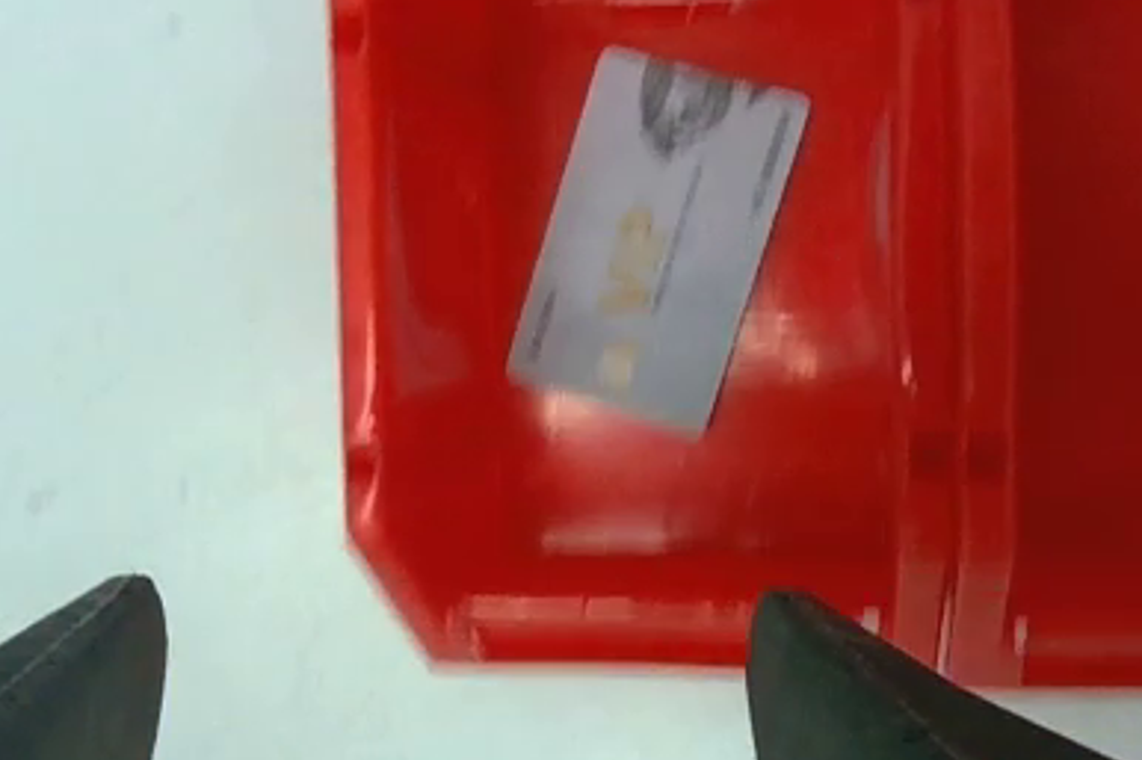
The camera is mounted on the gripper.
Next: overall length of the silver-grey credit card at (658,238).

86 mm

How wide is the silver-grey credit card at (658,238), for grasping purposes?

52 mm

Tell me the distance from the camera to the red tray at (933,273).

235 mm

